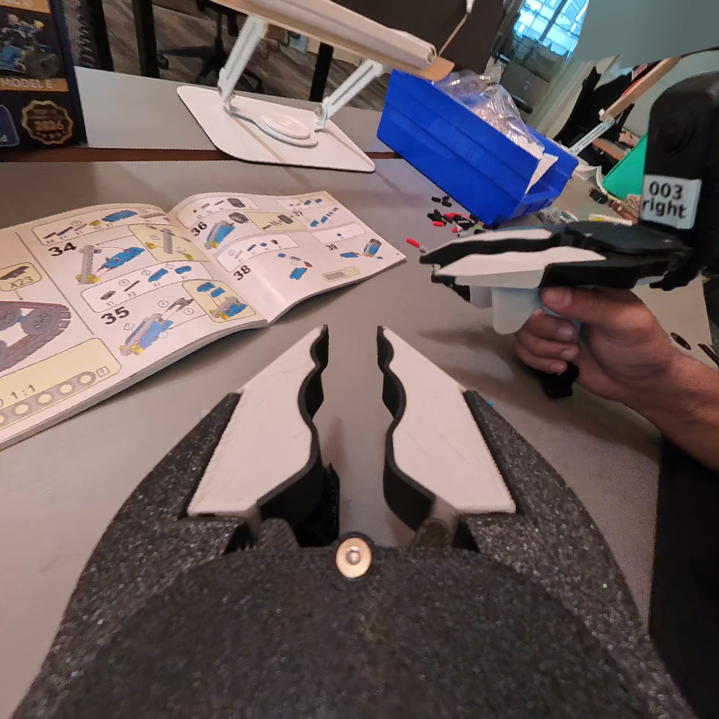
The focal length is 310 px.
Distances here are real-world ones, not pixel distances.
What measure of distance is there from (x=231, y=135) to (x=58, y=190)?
0.657 feet

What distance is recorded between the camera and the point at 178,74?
196.3 cm

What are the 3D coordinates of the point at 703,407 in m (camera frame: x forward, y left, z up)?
(0.243, -0.269, -0.038)

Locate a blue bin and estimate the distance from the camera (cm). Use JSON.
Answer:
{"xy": [467, 147], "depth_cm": 44.3}

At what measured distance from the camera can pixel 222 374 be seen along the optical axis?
0.595ft

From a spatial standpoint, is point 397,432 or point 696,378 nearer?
point 397,432

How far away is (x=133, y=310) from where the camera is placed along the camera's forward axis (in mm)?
170

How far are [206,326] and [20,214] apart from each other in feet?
0.48

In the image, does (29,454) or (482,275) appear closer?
(29,454)

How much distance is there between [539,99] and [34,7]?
677.4 centimetres

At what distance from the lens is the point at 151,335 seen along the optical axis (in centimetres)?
16.6

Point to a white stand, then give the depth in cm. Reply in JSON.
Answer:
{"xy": [277, 127], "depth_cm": 38.4}

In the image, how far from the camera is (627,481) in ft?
0.83

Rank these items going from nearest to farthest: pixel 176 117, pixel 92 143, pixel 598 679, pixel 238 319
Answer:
pixel 598 679 < pixel 238 319 < pixel 92 143 < pixel 176 117

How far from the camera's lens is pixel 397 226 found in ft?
1.22

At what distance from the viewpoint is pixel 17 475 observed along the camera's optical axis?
4.90 inches

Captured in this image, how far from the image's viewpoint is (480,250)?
22.6cm

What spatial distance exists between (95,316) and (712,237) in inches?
14.51

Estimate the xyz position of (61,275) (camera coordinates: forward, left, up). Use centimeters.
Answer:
(17.0, 16.6, 4.7)
